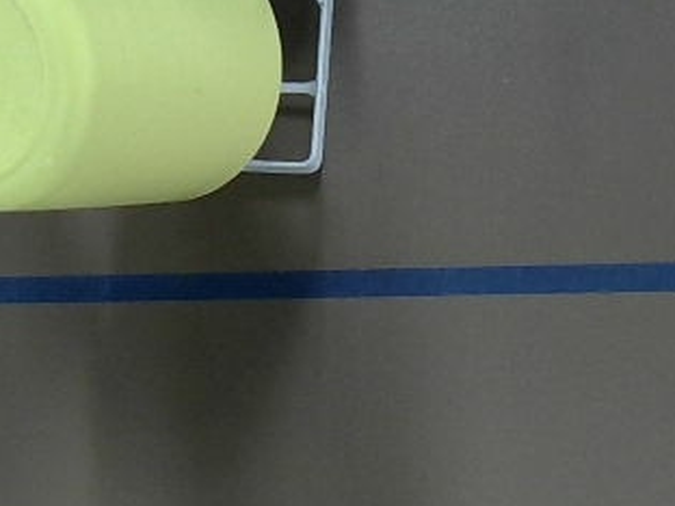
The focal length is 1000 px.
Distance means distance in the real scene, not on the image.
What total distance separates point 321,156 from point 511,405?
0.109 metres

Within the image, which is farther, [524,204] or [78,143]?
[524,204]

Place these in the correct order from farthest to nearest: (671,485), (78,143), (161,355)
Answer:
(161,355)
(671,485)
(78,143)

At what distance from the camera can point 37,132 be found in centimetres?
20.2

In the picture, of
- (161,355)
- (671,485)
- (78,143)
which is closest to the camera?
(78,143)

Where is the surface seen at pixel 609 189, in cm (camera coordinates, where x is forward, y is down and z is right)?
(34.3, -2.2, 9.2)

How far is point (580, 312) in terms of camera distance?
341 mm

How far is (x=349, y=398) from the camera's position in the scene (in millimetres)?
350

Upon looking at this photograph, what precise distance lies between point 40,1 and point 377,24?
6.95 inches

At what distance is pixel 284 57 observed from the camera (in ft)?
1.180

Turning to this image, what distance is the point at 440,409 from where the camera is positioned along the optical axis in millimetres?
345

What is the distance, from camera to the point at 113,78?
0.678 ft

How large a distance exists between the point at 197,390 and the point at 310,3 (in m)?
0.143

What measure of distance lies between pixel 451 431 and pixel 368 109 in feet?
0.382

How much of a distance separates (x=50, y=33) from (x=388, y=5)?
0.591 ft

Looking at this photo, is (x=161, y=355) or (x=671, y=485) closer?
(x=671, y=485)

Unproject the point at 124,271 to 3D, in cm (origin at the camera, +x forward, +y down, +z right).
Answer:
(36.4, 0.7, -7.7)

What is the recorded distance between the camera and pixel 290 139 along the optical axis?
358 mm

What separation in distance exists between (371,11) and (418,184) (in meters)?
0.063

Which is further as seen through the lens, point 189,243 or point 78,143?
point 189,243

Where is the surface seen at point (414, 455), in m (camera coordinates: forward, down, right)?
(0.346, 0.071, 0.027)

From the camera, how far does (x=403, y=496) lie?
345 mm

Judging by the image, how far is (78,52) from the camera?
200 mm
